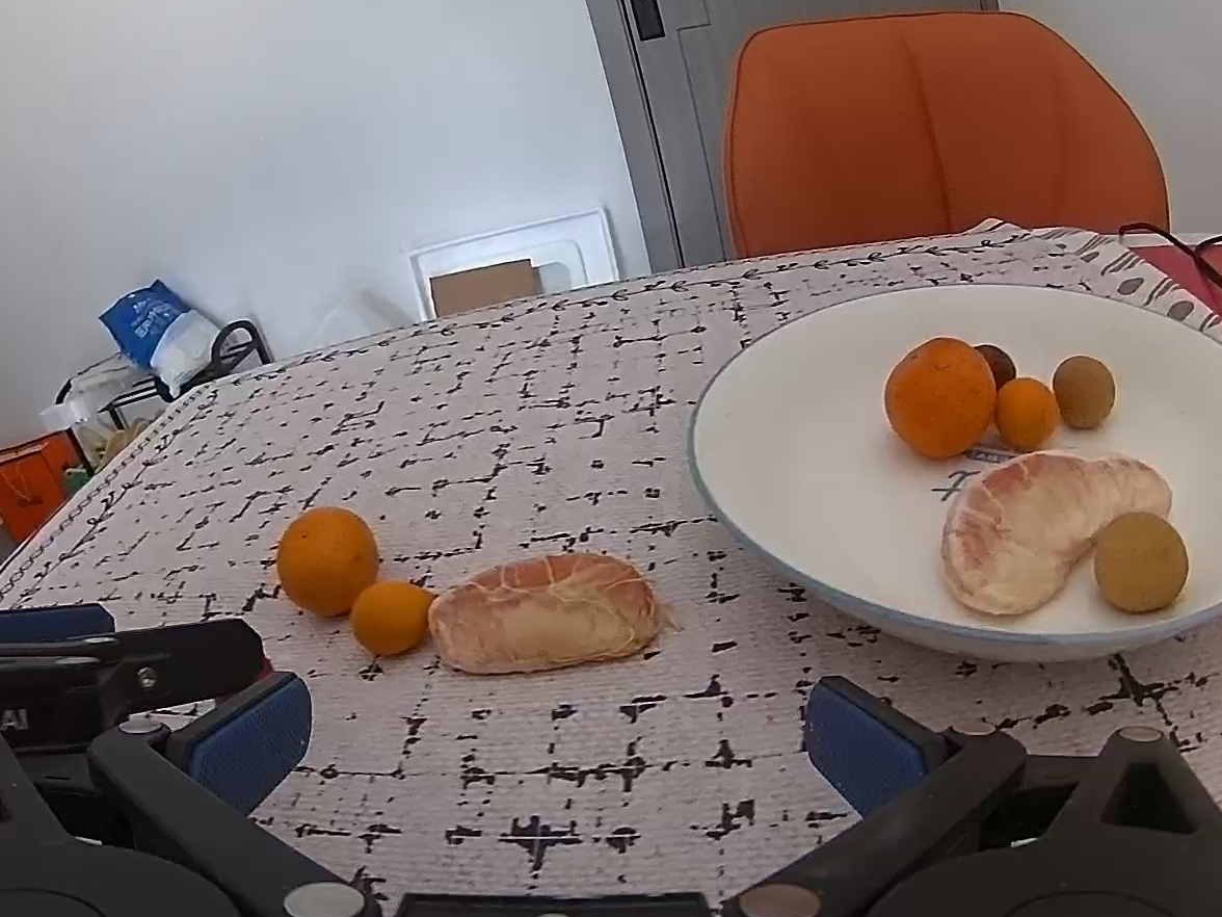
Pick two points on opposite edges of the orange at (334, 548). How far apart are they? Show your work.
True span ≈ 3.7 cm
Edges: (292, 599), (360, 519)
Span in the image = √((360 - 292)² + (599 - 519)²) = 105 px
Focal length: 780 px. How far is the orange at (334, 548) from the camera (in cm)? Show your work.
Distance from the camera = focal length × true span / span in the image = 780 × 3.7 / 105 = 27.5 cm
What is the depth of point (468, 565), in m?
0.279
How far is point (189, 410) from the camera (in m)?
0.533
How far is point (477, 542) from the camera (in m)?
0.288
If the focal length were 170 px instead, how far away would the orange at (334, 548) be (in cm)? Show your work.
Distance from the camera = focal length × true span / span in the image = 170 × 3.7 / 105 = 6.0 cm
